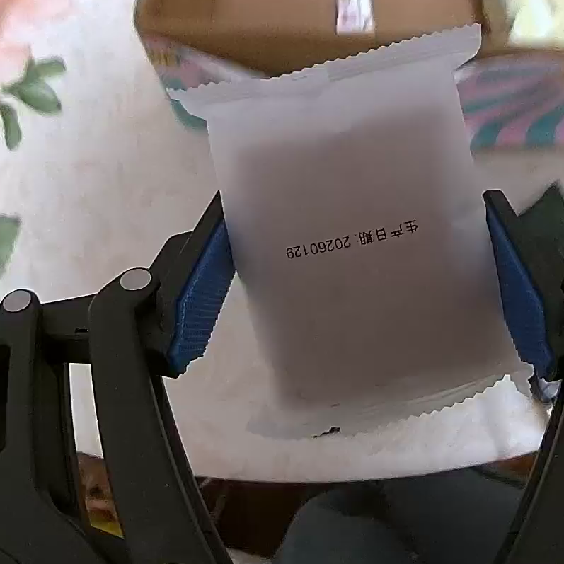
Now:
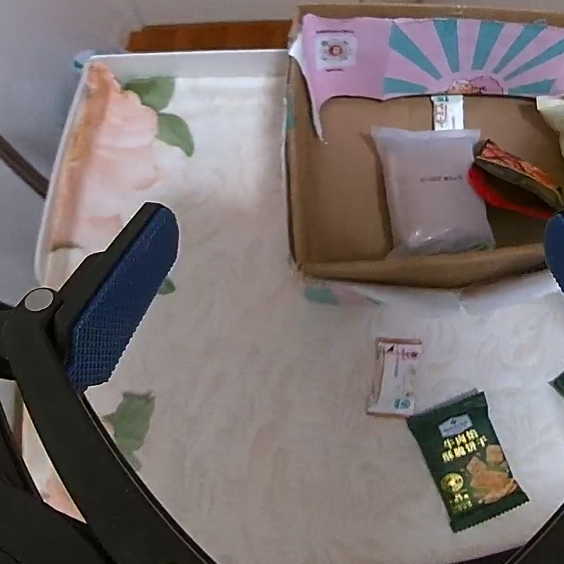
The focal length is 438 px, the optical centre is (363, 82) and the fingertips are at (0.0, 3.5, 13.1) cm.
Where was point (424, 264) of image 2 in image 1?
[282, 32]
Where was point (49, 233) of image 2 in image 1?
out of view
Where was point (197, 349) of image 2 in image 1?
[69, 171]
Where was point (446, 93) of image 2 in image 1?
out of view
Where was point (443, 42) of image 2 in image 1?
out of view
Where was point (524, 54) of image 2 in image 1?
out of view
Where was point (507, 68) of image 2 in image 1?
out of view
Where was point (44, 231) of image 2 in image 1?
out of view
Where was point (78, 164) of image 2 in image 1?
out of view
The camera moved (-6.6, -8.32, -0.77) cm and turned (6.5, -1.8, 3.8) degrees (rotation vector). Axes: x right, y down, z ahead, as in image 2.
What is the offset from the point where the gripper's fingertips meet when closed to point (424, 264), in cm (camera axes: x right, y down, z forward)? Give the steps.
Match in image 1: (282, 32)
Lens distortion: too large to triangulate
Estimated depth ≈ 18.8 cm
Right of the camera ≈ 2.8 cm
Down from the camera ≈ 8.4 cm
From the fingertips = (right, down, depth) - fingertips = (2.8, 8.4, 18.8) - (0.0, 3.5, 13.1) = (2.8, 4.9, 5.7) cm
Would closing now pinch that exact spot? no
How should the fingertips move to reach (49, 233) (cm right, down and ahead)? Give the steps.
Match in image 1: out of view, so can't triangulate
Estimated depth ≈ 23.4 cm
Right of the camera ≈ -22.0 cm
Down from the camera ≈ 10.5 cm
From the fingertips = (right, down, depth) - fingertips = (-22.0, 10.5, 23.4) - (0.0, 3.5, 13.1) = (-22.0, 7.0, 10.3) cm
Would closing now pinch that exact spot? no
